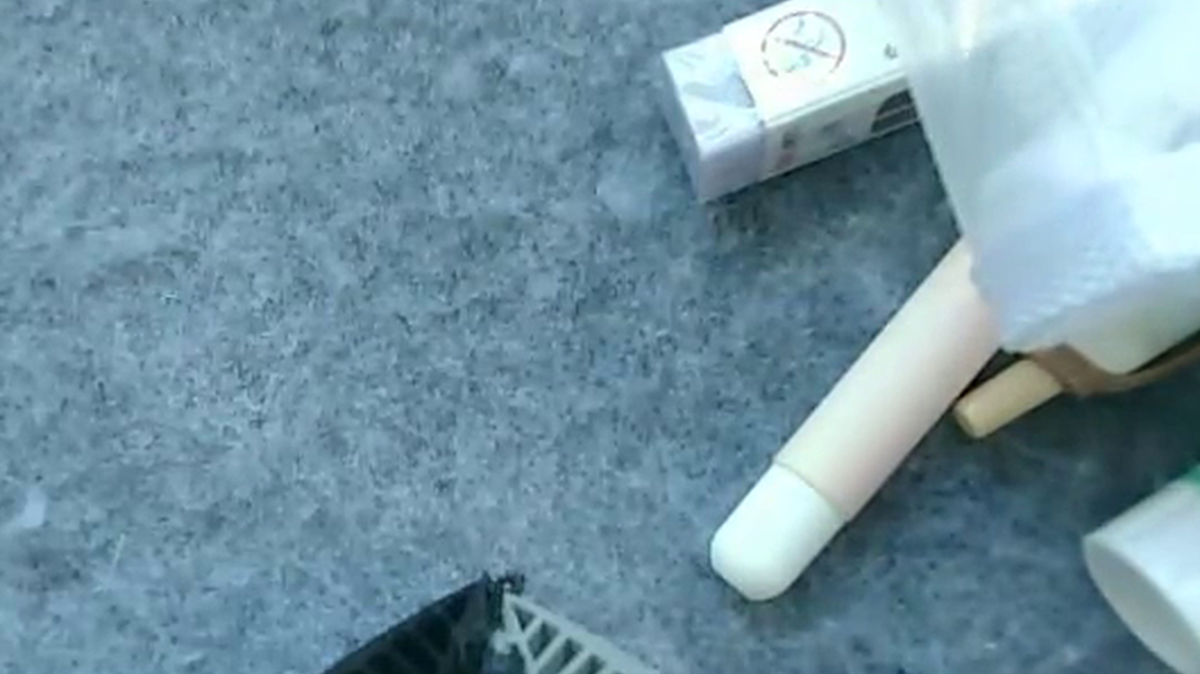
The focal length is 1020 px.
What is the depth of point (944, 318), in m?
0.130
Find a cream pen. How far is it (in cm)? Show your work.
Position in the image: (865, 427)
Endpoints: (826, 397), (902, 462)
Span in the image = sqrt((902 - 826)**2 + (462 - 397)**2) = 100 px
True span ~ 1.2 cm
Depth = focal length * true span / span in the image = 1020 * 1.2 / 100 = 12.2 cm
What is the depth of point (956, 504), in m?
0.133
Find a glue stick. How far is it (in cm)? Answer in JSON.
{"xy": [1182, 577], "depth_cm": 11.2}
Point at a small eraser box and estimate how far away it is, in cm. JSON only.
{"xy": [797, 78], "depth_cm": 12.7}
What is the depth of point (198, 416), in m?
0.152
